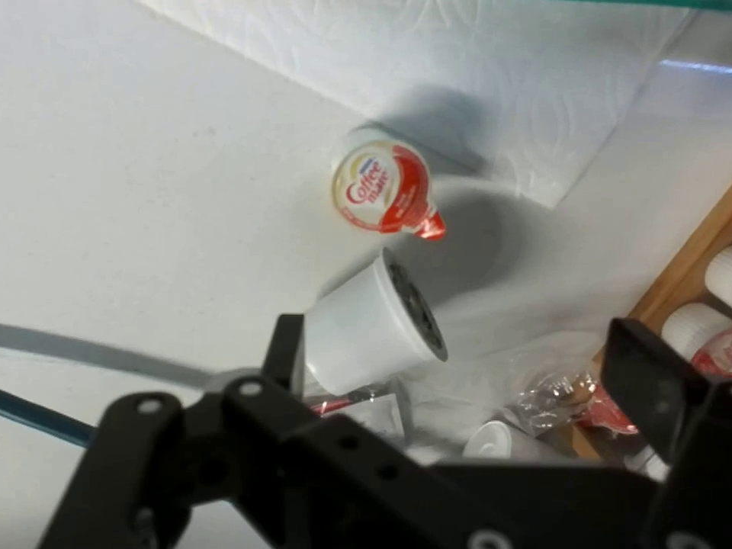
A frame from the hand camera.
Between the point at (65, 65) and the point at (562, 463), which is further from where the shot was taken? Answer in a sentence.

Ranking the point at (562, 463) and the point at (65, 65) by depth, the farther comes out as the point at (65, 65).

How far away does the point at (245, 274) sit from the point where this was shot? Answer in a sentence.

The estimated depth of the point at (245, 274) from the camera is 22.5 cm.

Give me the depth of the point at (515, 358). Tell me briefly.

The point at (515, 358) sits 27.1 cm from the camera.

Which has the larger depth value, the point at (667, 205) or the point at (293, 174)? Answer in a sentence.

Between the point at (667, 205) and the point at (293, 174), the more distant from the lens is the point at (667, 205).

what depth is the point at (97, 412) at
Answer in a sentence.

The point at (97, 412) has a depth from the camera of 23.9 cm.

